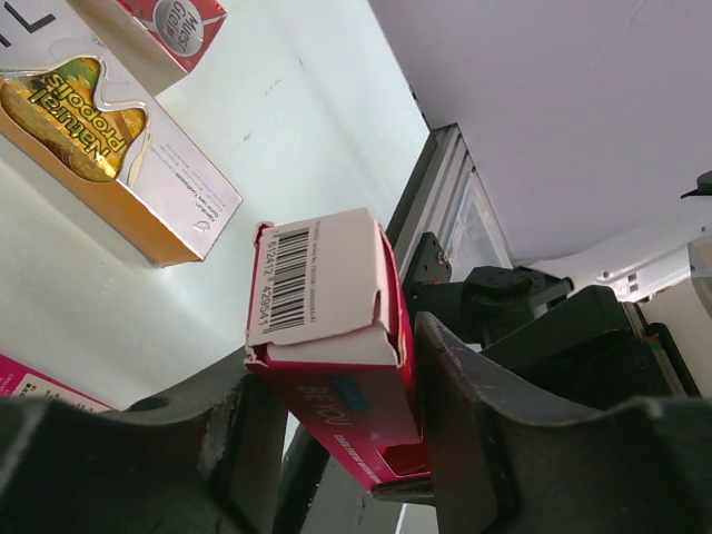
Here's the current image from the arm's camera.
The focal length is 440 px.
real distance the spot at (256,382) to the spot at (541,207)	26.8in
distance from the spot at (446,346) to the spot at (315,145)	11.6in
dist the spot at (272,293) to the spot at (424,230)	16.7in
